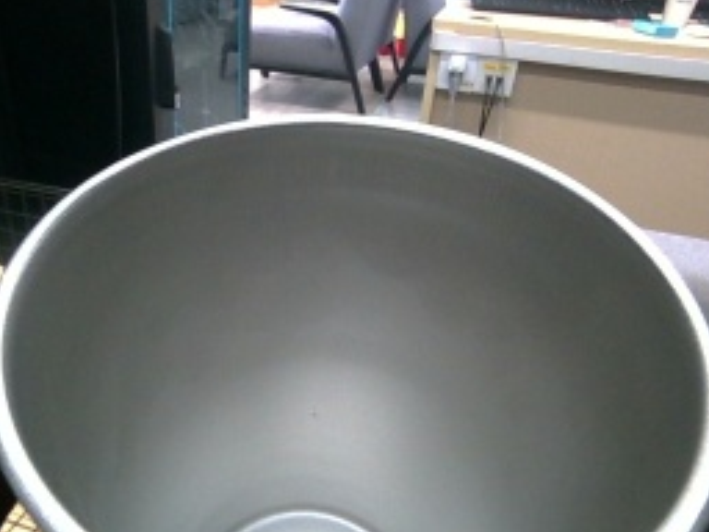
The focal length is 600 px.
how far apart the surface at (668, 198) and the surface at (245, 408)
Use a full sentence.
The surface at (668, 198) and the surface at (245, 408) sit about 1.56m from each other.
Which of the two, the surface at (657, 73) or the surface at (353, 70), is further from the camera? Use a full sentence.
Out of the surface at (657, 73) and the surface at (353, 70), the one further from the camera is the surface at (353, 70).
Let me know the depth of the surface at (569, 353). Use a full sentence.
The surface at (569, 353) has a depth from the camera of 0.10m.
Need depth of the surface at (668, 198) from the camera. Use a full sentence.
The z-distance from the camera to the surface at (668, 198) is 1.49m.
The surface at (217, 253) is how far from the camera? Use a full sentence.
The surface at (217, 253) lies at roughly 0.11m from the camera.
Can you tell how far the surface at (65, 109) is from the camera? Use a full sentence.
From where the picture was taken, the surface at (65, 109) is about 1.32m away.
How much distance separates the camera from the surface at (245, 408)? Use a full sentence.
The depth at the surface at (245, 408) is 0.13m.
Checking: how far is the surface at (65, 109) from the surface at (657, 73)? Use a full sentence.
The distance separating the surface at (65, 109) and the surface at (657, 73) is roughly 1.30m.
